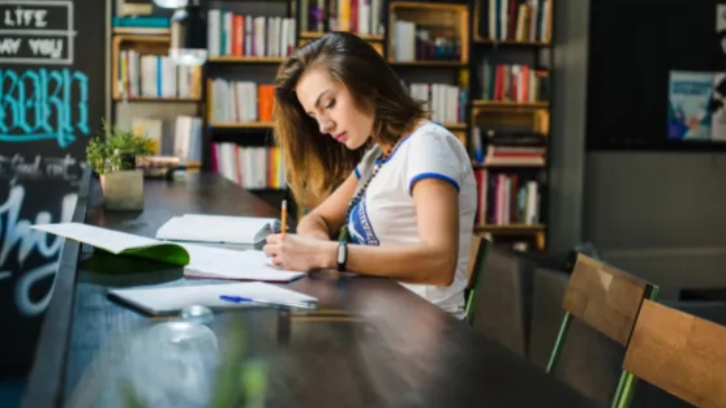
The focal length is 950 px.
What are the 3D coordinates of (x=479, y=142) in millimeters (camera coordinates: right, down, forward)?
(729, -385, 5971)

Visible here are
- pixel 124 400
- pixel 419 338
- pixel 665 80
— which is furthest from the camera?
pixel 665 80

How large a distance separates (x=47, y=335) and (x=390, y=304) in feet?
1.97

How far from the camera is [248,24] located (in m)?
5.56

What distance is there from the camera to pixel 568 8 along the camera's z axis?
6.30 meters

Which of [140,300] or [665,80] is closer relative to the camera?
[140,300]

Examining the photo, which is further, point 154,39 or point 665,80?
point 665,80

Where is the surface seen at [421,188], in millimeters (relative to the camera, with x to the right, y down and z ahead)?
(126, -34, 2044)

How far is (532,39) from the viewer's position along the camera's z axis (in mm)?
5980

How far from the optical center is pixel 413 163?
208 cm

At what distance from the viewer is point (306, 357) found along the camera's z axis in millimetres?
1281

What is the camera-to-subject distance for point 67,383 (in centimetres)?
113

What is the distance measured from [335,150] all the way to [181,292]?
1.07m

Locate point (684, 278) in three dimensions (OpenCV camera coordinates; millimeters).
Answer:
(2303, 532, 6787)

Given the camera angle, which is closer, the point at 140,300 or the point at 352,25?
the point at 140,300

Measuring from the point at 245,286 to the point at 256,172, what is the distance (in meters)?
3.96

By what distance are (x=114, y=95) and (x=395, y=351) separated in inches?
177

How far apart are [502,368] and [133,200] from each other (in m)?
1.94

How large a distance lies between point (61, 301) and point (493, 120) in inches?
198

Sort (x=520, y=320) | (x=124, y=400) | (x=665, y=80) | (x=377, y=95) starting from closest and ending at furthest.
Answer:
1. (x=124, y=400)
2. (x=377, y=95)
3. (x=520, y=320)
4. (x=665, y=80)

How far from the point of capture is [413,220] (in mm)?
2212

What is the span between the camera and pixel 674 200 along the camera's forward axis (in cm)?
679

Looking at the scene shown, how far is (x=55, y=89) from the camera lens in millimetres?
5580
